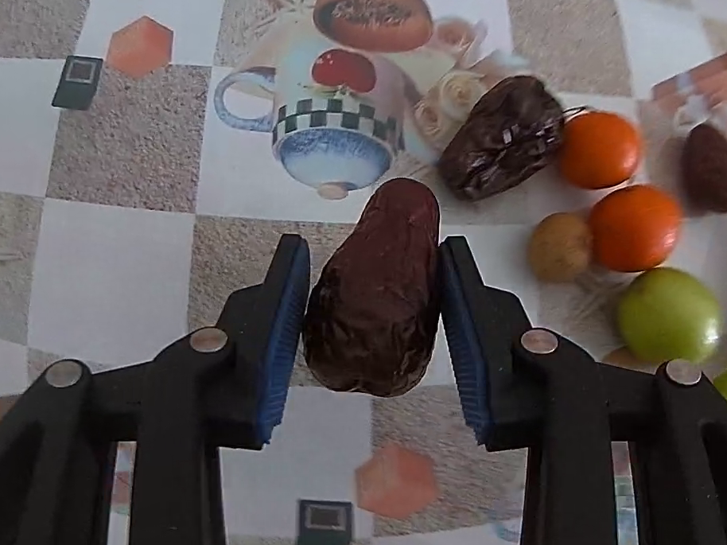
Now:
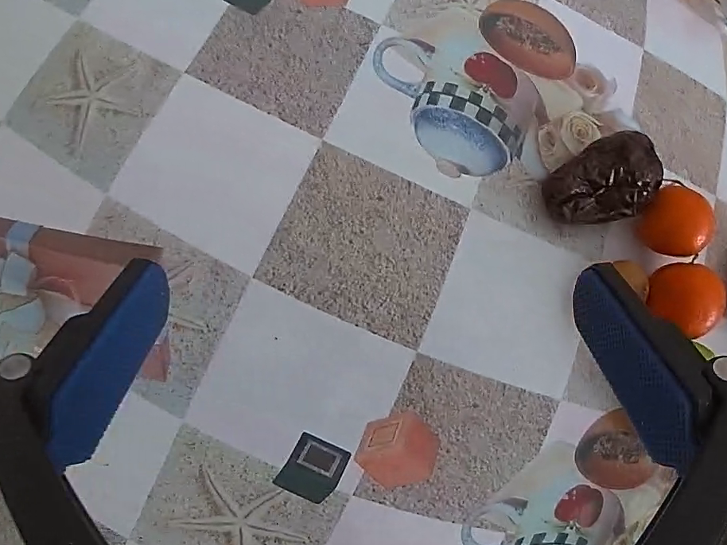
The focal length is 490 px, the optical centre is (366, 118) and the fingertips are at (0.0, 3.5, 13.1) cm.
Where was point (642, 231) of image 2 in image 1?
[564, 174]
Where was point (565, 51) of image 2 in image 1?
[417, 13]
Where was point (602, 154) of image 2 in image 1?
[490, 117]
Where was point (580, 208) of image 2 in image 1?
[484, 181]
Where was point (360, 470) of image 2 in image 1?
[369, 513]
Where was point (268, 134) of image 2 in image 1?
[142, 229]
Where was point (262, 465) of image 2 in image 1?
[278, 541]
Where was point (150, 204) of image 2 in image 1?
[66, 343]
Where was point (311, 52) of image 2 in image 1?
[152, 126]
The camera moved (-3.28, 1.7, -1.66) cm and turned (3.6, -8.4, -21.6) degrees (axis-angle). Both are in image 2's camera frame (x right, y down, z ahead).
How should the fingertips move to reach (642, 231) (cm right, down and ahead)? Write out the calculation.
Same point in image 1: (564, 174)
Lens distortion: too large to triangulate
Estimated depth: about 19.2 cm
Right of the camera: about 12.5 cm
Down from the camera: about 5.1 cm
From the fingertips = (right, down, depth) - fingertips = (12.5, 5.1, 19.2) - (0.0, 3.5, 13.1) = (12.5, 1.6, 6.1) cm
Between the fingers? no
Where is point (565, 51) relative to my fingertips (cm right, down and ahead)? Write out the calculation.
Same point in image 1: (417, 13)
Lens distortion: too large to triangulate
Estimated depth: about 23.6 cm
Right of the camera: about 10.2 cm
Down from the camera: about -3.5 cm
From the fingertips = (right, down, depth) - fingertips = (10.2, -3.5, 23.6) - (0.0, 3.5, 13.1) = (10.2, -7.0, 10.5) cm
Between the fingers? no
